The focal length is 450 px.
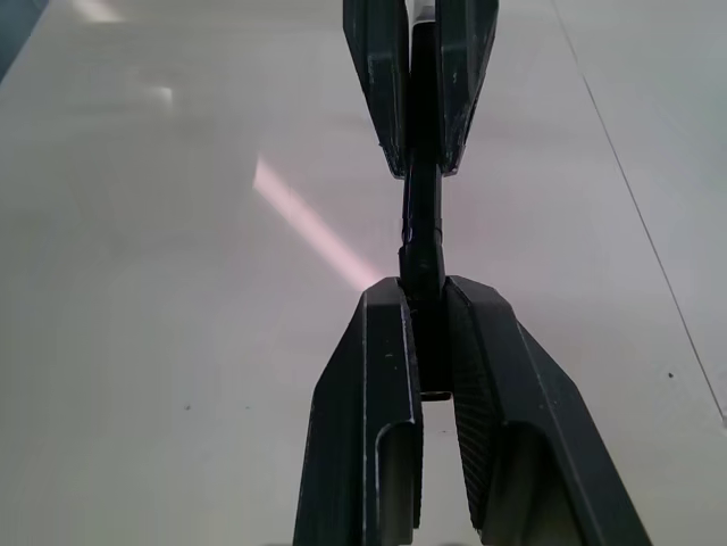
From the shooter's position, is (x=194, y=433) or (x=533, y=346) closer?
(x=533, y=346)

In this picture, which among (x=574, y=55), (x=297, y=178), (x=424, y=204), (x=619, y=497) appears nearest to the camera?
(x=619, y=497)

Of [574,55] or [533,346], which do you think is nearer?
[533,346]

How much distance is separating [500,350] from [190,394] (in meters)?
0.16

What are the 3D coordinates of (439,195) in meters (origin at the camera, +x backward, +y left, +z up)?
(-0.099, -0.018, 0.017)

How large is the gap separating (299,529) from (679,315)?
0.946 feet

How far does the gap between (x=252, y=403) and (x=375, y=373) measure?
0.14 m

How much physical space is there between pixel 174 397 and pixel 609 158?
12.78 inches

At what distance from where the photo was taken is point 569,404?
6.2cm

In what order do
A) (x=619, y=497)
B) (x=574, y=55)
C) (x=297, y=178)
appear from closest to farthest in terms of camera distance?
1. (x=619, y=497)
2. (x=297, y=178)
3. (x=574, y=55)

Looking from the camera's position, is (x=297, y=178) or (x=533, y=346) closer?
(x=533, y=346)

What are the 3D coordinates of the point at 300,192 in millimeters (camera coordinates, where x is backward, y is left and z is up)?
(-260, 33, 46)

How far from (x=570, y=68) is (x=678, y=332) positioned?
9.51 inches

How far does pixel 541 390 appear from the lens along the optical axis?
2.47 inches

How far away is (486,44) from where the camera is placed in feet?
0.34

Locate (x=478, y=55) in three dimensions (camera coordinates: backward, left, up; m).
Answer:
(-0.101, -0.027, 0.049)

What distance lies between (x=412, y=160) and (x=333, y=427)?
0.201ft

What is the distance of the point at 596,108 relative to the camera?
0.36 metres

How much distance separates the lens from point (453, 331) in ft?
0.28

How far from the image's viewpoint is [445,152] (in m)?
0.10

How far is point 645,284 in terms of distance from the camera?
0.27 meters

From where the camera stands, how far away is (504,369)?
6.5cm

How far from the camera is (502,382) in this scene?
2.49 inches
